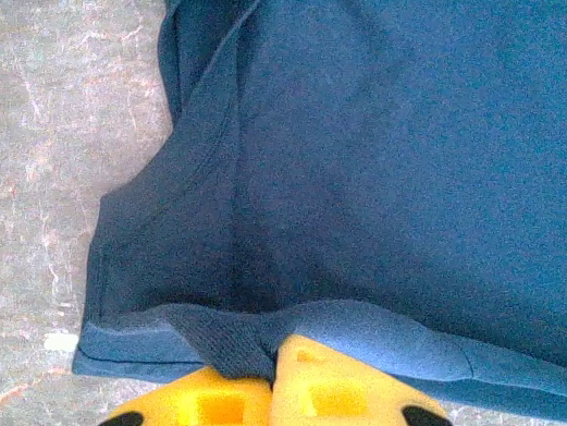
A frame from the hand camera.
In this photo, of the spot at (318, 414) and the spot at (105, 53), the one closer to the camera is the spot at (318, 414).
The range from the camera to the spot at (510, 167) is 0.295 meters.
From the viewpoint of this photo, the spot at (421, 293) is 0.300 meters away.
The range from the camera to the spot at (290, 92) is 0.253 meters.
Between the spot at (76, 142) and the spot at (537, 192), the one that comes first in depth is the spot at (76, 142).
